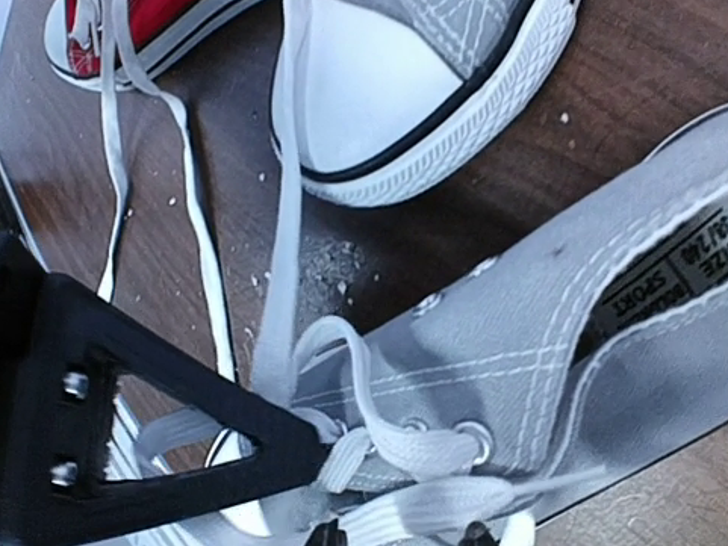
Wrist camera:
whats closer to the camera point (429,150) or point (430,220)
Point (429,150)

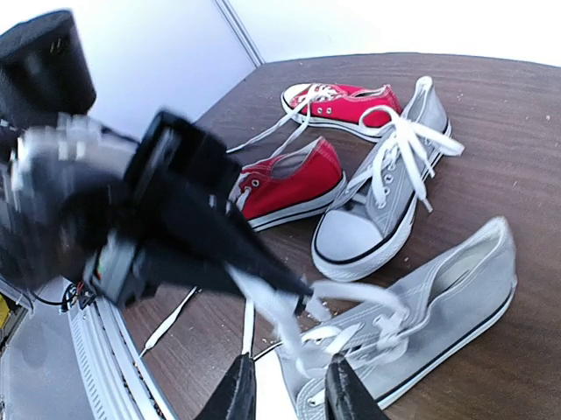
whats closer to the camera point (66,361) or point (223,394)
Point (223,394)

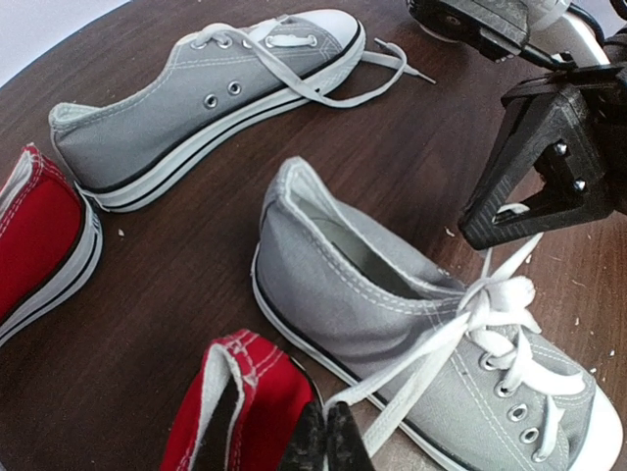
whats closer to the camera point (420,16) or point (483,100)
Point (420,16)

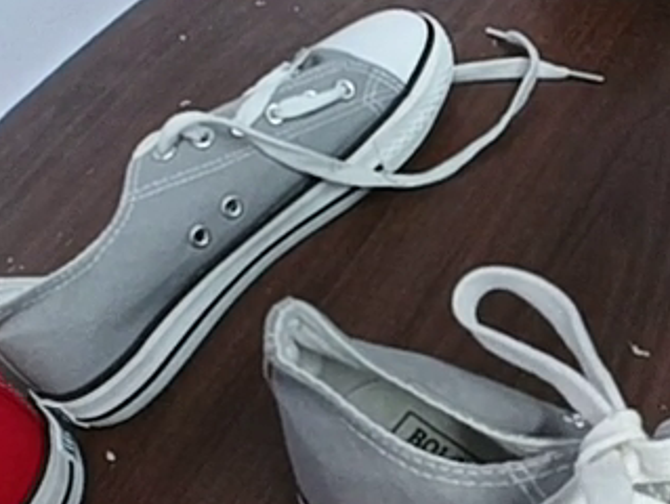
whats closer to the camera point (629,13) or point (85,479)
Point (85,479)

